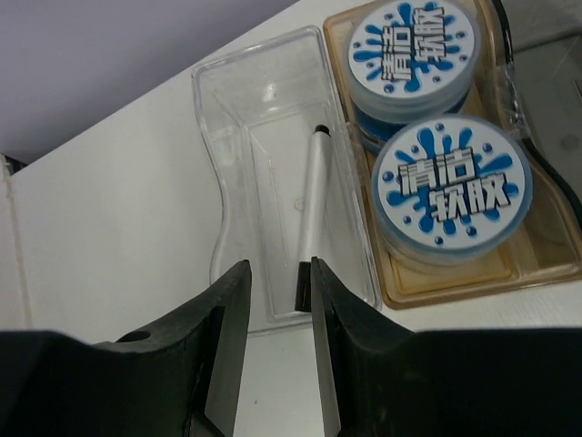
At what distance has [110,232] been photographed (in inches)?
11.13

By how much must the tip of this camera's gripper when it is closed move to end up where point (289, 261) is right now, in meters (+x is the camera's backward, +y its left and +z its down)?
(-0.087, -0.003, 0.007)

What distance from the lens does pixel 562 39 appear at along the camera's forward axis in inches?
8.79

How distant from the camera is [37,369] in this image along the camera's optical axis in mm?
32

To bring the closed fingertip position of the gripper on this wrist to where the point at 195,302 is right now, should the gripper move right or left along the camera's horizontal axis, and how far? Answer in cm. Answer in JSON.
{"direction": "left", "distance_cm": 2.1}

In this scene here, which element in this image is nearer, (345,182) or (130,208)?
(345,182)

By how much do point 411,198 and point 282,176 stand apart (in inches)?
4.64

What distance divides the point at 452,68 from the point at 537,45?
0.11 metres

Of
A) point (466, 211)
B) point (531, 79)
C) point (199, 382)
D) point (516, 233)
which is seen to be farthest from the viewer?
point (531, 79)

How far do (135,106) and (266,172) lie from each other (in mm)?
145

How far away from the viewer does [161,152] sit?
0.29 metres

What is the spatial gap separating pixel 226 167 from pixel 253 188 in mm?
28

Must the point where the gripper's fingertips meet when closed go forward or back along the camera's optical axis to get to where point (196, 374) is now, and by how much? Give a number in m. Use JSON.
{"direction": "back", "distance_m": 0.082}

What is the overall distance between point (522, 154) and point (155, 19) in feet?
0.91

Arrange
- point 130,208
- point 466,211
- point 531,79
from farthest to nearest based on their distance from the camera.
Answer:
point 130,208 → point 531,79 → point 466,211

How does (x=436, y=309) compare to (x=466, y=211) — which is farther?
(x=436, y=309)

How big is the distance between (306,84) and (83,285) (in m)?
0.23

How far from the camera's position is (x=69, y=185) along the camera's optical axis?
12.13 inches

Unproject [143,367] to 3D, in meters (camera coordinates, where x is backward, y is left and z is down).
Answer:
(-0.045, 0.019, 0.018)

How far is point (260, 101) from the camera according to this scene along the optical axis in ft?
0.84

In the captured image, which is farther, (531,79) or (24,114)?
(24,114)

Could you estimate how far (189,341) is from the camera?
0.224ft

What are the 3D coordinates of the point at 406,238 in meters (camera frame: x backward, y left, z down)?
(-0.152, -0.048, 0.007)

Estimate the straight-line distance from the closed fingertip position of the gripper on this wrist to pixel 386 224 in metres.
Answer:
0.05

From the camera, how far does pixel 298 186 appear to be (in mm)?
249

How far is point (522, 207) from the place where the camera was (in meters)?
0.14

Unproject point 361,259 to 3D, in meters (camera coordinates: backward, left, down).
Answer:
(-0.224, -0.043, 0.023)
